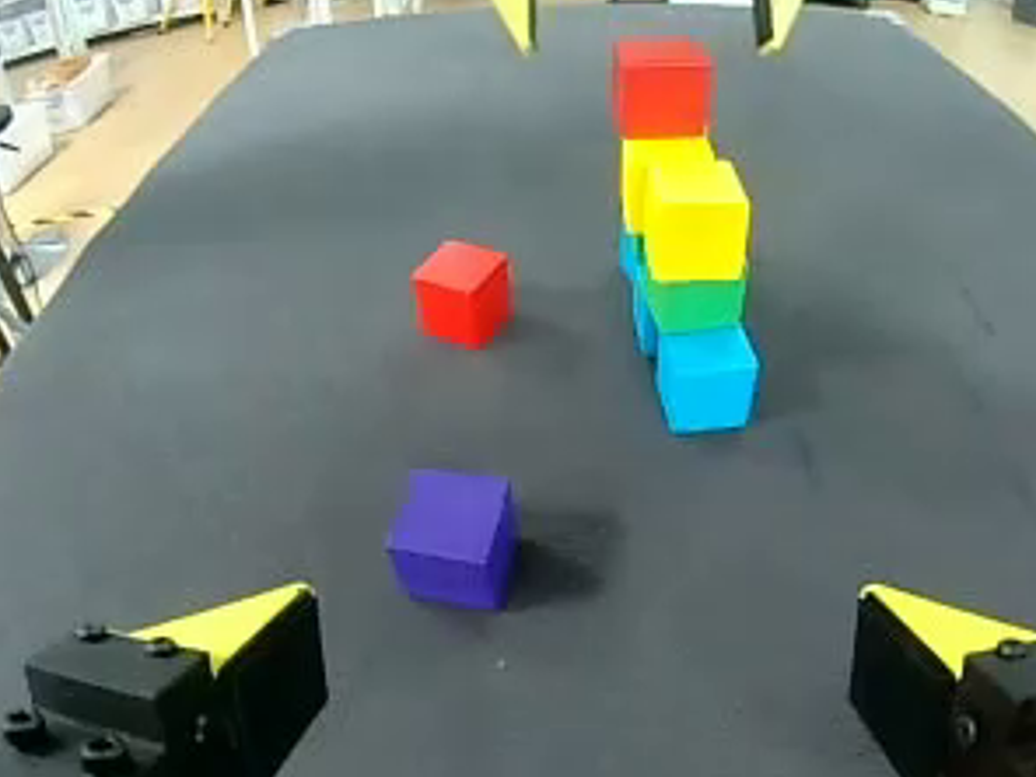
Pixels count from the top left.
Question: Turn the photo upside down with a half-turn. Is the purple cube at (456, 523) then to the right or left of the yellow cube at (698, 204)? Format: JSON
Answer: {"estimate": "right"}

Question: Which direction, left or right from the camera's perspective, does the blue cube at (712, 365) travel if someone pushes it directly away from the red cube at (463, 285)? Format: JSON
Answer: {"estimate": "right"}

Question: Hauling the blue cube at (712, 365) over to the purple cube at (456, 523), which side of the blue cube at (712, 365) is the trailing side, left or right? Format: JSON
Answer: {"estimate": "right"}

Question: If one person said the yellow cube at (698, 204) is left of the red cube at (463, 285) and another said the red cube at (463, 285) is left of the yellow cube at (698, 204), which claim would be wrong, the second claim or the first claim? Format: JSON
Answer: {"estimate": "the first claim"}

